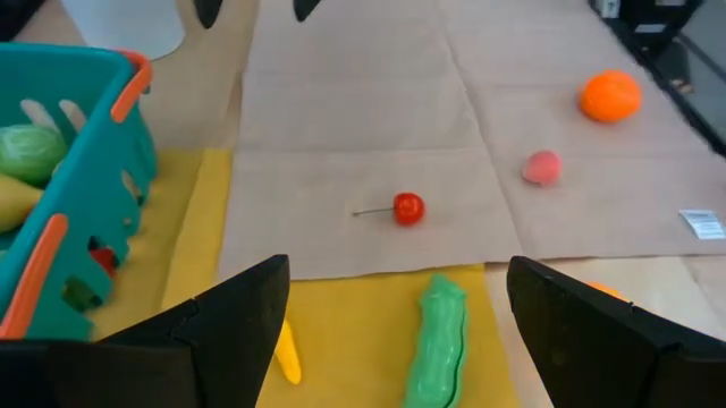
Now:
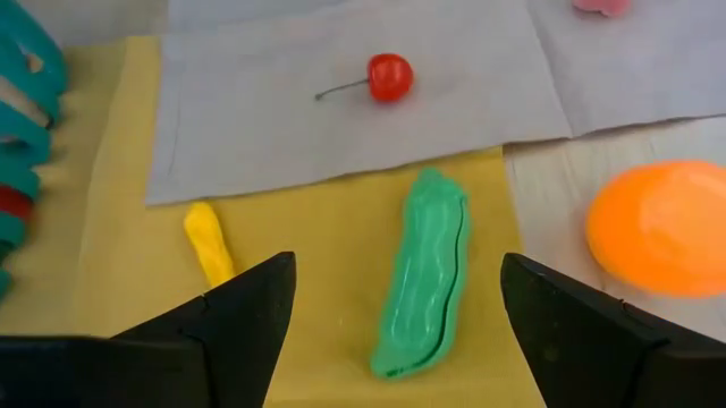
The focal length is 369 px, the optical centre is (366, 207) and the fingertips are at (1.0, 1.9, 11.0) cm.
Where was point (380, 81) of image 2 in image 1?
[404, 210]
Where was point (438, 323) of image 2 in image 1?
[451, 384]
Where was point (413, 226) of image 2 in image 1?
[431, 313]
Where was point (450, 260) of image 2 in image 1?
[457, 338]
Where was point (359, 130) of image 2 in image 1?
[385, 242]
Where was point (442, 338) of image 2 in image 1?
[454, 395]
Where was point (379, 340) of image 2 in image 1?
[408, 397]
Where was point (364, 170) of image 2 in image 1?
[390, 271]
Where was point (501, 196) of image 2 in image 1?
[485, 298]
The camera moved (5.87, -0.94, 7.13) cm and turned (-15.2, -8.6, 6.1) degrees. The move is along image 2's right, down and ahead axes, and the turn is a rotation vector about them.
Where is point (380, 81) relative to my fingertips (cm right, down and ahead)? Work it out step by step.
In image 1: (404, 210)
Lens distortion: small
Corrected for the turn = (404, 210) rotated by (15.2, 8.6, -6.1) degrees = (459, 101)
Disparity in x = 459 - 380 = 79 px
Pixels from centre = 459 - 366 = 93 px
Depth = (focal length · move right - pixels from centre · move ahead) / disparity = (369 · 5.87 - 93 · 7.13) / 79 = (2166.03 - 663.09) / 79 = 1502.94 / 79 = 19.0 cm
Right of the camera = (x - centre x) · depth / focal length = (380 - 366) · 19.0 / 369 = 0.7 cm
Down from the camera = (y - centre y) · depth / focal length = (81 - 207) · 19.0 / 369 = -6.5 cm
Offset = (right, down, depth) - fingertips = (0.7, -6.5, 19.0) - (1.0, 1.9, 11.0) = (-0.3, -8.4, 8.0) cm
Would the fingertips close on that exact spot? no
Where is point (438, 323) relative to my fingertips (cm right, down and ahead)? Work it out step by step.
In image 1: (451, 384)
Lens distortion: small
Corrected for the turn = (451, 384) rotated by (15.2, 8.6, -6.1) degrees = (515, 268)
Disparity in x = 515 - 438 = 77 px
Pixels from centre = 515 - 366 = 149 px
Depth = (focal length · move right - pixels from centre · move ahead) / disparity = (369 · 5.87 - 149 · 7.13) / 77 = (2166.03 - 1062.37) / 77 = 1103.66 / 77 = 14.3 cm
Right of the camera = (x - centre x) · depth / focal length = (438 - 366) · 14.3 / 369 = 2.8 cm
Down from the camera = (y - centre y) · depth / focal length = (323 - 207) · 14.3 / 369 = 4.5 cm
Offset = (right, down, depth) - fingertips = (2.8, 4.5, 14.3) - (1.0, 1.9, 11.0) = (1.8, 2.6, 3.3) cm
Would the fingertips close on that exact spot? no
